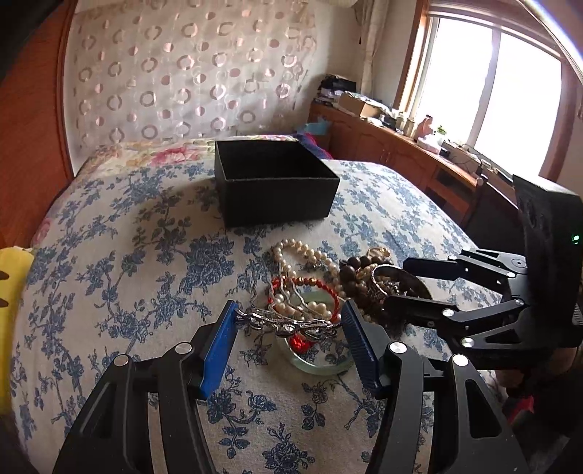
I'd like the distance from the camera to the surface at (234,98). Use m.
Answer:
1.671
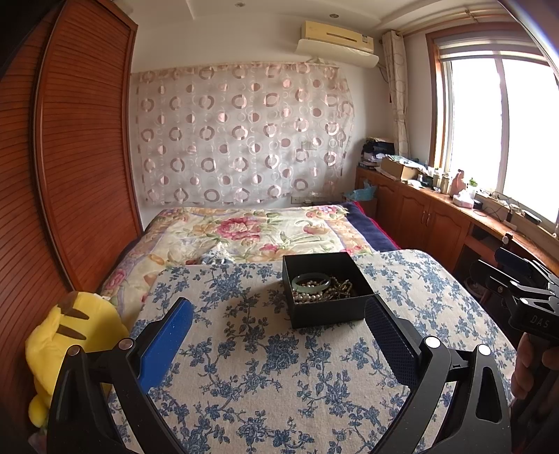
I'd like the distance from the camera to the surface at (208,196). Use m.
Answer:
2.108
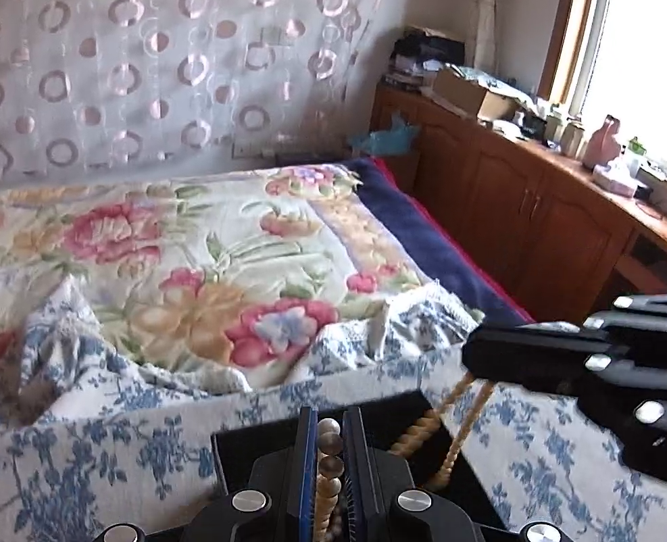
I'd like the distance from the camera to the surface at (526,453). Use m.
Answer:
0.272
